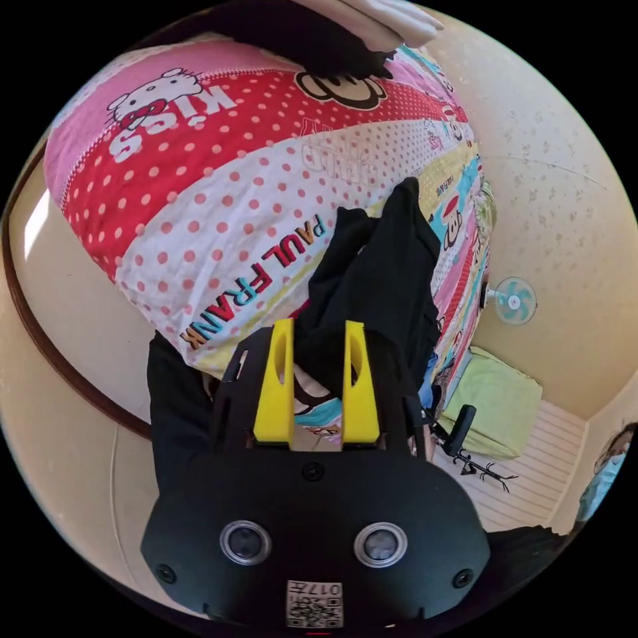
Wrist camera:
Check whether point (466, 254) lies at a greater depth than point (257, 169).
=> yes
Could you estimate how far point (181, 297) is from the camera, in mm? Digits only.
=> 103
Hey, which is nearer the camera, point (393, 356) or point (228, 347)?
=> point (393, 356)
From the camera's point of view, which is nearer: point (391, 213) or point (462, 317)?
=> point (391, 213)
